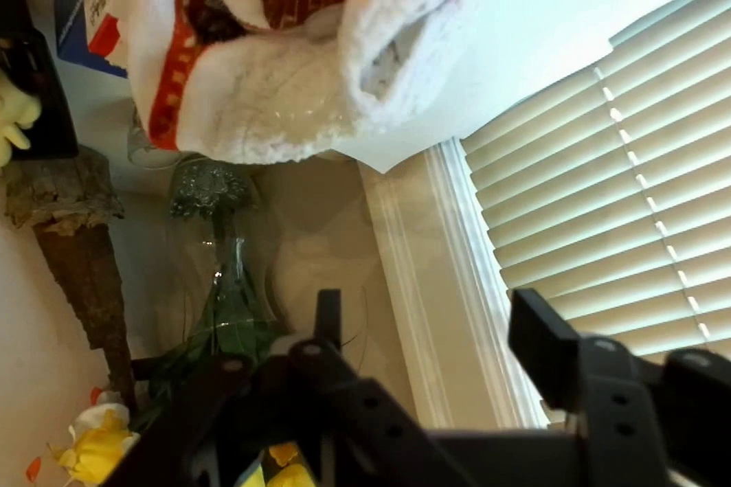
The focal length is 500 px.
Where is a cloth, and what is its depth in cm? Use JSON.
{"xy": [266, 77], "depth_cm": 28.6}
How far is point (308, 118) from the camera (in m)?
0.29
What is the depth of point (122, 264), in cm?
62.2
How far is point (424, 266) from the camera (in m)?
0.49
